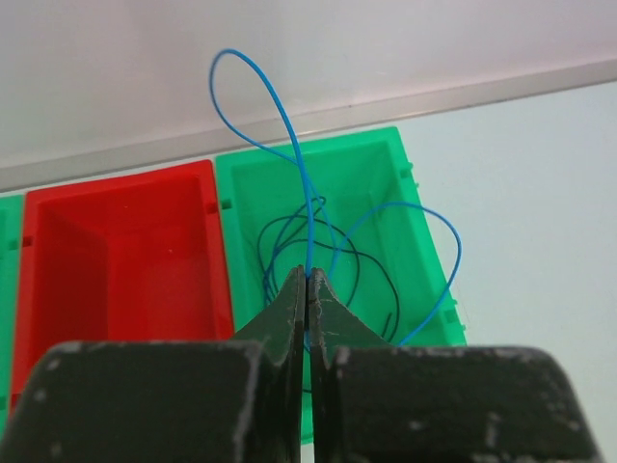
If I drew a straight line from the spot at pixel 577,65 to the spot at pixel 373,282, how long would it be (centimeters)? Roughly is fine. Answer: 29cm.
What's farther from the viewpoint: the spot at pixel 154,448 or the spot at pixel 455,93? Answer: The spot at pixel 455,93.
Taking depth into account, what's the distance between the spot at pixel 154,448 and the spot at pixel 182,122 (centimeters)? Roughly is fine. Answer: 35cm.
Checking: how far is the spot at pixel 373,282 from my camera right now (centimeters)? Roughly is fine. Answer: 29cm.
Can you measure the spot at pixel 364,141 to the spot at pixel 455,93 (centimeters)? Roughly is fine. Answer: 16cm.
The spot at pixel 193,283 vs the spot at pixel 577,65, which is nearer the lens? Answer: The spot at pixel 193,283.
